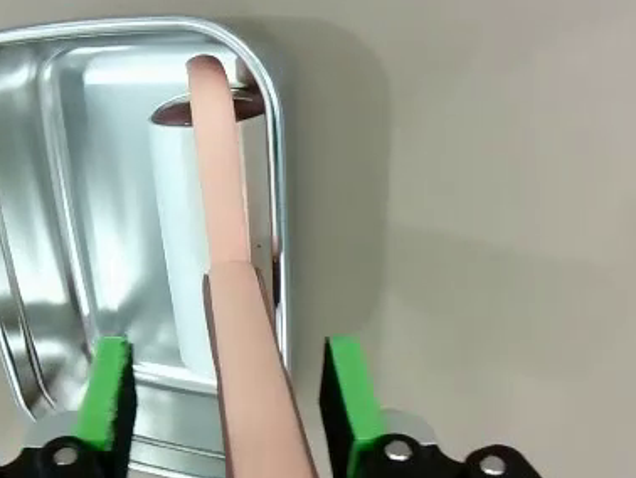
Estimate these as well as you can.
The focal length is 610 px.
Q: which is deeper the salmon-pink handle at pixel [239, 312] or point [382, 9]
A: point [382, 9]
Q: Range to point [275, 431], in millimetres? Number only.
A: 116
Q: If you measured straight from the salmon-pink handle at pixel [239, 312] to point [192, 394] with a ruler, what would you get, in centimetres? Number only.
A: 15
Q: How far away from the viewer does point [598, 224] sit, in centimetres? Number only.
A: 22
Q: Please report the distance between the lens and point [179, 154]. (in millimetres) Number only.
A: 190
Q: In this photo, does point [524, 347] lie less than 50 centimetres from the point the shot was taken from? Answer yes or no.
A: yes
